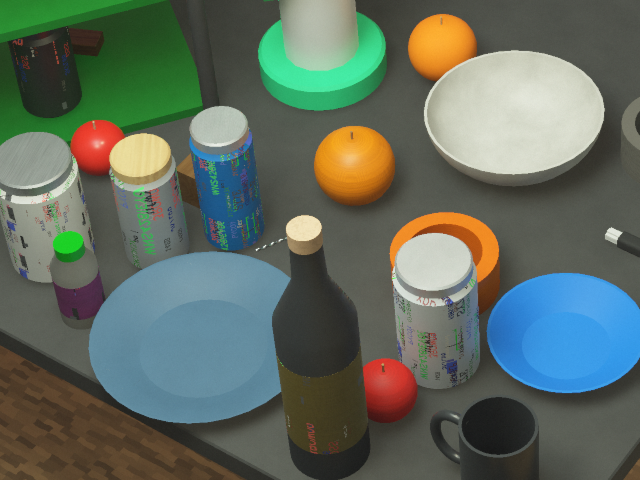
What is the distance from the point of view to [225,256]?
2.218 m

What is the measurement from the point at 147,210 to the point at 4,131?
0.954ft

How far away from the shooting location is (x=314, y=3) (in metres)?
2.312

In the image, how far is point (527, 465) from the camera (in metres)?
1.945

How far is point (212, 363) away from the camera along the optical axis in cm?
214.7

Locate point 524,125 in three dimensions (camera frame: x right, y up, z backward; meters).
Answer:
(0.218, 0.122, -2.343)

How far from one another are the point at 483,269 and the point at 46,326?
442mm

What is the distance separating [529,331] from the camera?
2144 mm

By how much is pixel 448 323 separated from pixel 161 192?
328 mm

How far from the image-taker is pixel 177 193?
7.182 ft

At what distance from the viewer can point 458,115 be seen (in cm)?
234.3

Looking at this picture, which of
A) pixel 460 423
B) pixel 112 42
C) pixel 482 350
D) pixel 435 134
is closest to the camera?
pixel 460 423

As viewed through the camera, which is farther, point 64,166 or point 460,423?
point 64,166

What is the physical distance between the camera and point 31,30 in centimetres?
225.1

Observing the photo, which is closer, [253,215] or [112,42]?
[253,215]

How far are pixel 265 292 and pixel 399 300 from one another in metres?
0.203

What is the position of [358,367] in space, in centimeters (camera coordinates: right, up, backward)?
(3.4, -11.4, -196.0)
